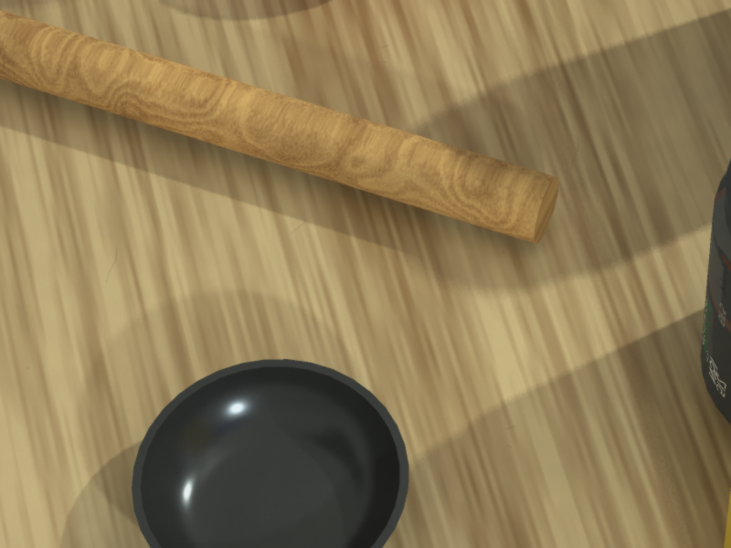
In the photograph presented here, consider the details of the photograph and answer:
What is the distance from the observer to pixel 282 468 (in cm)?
87.3

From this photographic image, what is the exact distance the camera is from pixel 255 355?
90.4 cm

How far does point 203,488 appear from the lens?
2.856ft

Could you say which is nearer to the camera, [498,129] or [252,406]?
[252,406]

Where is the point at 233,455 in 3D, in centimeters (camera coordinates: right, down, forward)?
(-4.5, 6.2, 87.7)

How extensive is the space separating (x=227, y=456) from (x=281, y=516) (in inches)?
1.19

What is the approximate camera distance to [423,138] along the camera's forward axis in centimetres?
92.3

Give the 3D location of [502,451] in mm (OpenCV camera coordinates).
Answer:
(46, 60, 876)

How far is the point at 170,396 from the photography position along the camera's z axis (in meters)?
0.897

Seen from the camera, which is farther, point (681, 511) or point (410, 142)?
point (410, 142)

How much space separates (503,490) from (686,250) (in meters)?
0.116

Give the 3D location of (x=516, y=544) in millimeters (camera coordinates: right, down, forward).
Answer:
(50, 90, 856)

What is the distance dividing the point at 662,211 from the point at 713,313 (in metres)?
0.094

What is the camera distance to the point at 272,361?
875 mm

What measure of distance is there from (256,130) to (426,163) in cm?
6.5

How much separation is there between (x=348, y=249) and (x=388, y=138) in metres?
0.043

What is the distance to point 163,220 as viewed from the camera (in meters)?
0.938

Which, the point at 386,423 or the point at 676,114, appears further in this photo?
the point at 676,114

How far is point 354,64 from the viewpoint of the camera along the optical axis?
3.191 feet

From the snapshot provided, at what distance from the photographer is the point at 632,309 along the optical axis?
905mm

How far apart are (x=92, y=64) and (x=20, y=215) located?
0.062m
